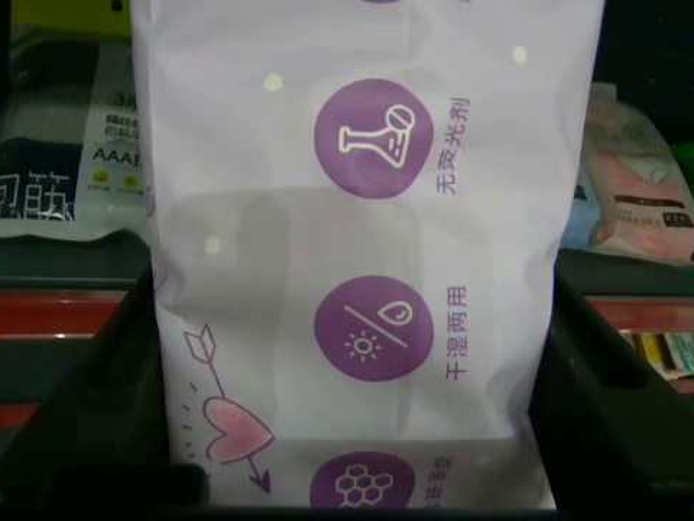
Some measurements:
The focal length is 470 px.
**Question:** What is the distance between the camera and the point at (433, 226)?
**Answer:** About 3.3 inches

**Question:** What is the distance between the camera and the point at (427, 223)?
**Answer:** About 3.2 inches

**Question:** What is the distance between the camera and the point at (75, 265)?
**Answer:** About 12.2 inches

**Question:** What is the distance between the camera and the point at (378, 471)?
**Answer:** About 3.6 inches

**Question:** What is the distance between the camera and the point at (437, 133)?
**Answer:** About 3.2 inches

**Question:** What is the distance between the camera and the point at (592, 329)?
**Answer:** About 3.7 inches

